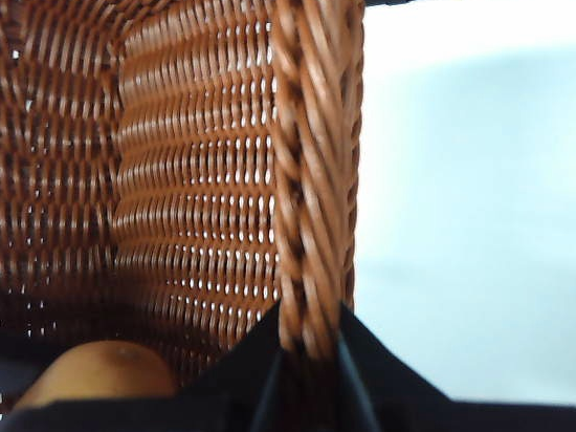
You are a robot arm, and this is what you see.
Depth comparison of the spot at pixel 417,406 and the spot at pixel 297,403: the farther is the spot at pixel 297,403.
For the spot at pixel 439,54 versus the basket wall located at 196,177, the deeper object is the spot at pixel 439,54.
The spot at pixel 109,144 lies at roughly 0.25 metres from the camera.
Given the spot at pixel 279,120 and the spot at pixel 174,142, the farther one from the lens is the spot at pixel 174,142.
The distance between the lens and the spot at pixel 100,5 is 0.24 metres.
